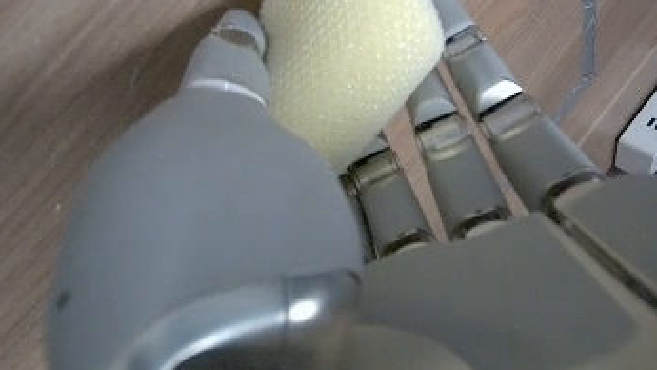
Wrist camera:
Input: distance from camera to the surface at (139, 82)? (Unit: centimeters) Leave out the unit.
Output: 12.8
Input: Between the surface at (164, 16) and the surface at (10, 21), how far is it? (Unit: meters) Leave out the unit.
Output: 0.038
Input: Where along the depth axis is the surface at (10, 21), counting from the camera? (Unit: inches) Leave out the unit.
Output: 4.0
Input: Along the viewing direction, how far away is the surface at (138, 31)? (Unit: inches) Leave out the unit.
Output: 4.7
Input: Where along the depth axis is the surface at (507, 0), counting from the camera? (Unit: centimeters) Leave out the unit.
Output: 21.3
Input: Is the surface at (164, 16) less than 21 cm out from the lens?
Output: Yes
